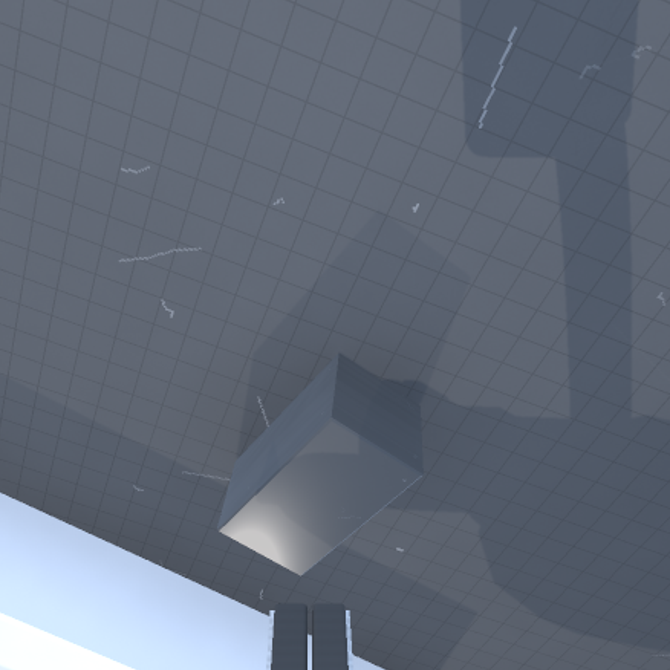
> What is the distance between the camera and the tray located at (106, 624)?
Around 26.1 cm.
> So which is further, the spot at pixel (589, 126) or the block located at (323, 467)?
The block located at (323, 467).
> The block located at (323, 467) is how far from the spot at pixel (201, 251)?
Around 7.4 cm.
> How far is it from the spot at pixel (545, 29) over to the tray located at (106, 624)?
Around 24.6 cm.
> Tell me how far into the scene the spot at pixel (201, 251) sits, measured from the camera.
Around 20.5 cm.
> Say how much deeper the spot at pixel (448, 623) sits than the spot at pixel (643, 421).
Around 6.8 cm.
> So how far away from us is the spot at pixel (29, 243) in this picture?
Around 20.8 cm.
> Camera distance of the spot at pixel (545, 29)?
Around 16.4 cm.
